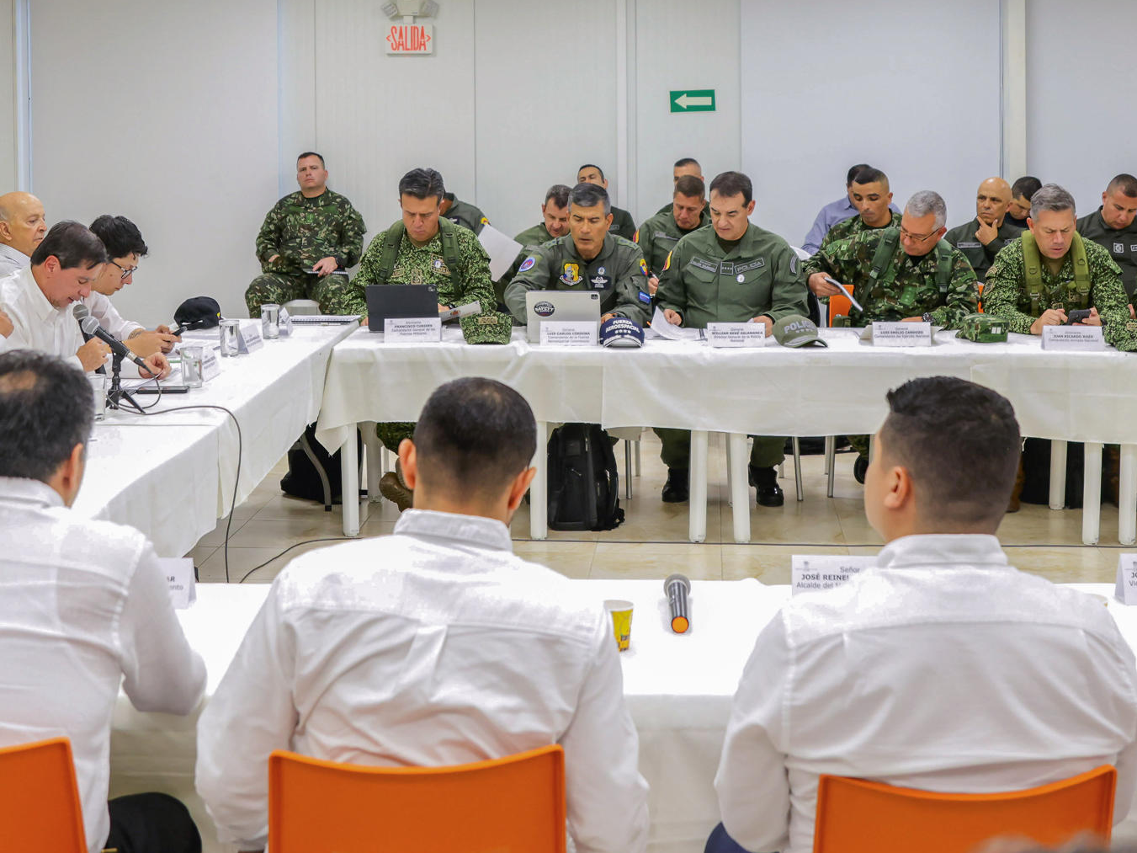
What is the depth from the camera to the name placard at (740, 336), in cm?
563.7
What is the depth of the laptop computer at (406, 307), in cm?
587.1
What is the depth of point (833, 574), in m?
2.56
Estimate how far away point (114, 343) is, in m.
4.73
